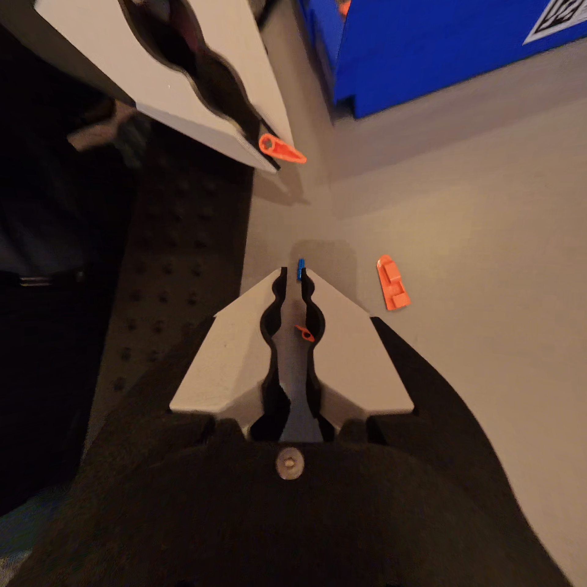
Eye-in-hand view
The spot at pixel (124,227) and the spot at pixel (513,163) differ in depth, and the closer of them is the spot at pixel (513,163).
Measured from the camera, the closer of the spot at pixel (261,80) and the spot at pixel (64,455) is the spot at pixel (261,80).
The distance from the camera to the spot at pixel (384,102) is 19 cm.
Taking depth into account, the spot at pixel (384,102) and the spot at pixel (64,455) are 40 cm apart.
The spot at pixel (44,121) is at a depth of 20 cm.
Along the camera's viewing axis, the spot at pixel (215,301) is 18 cm out.
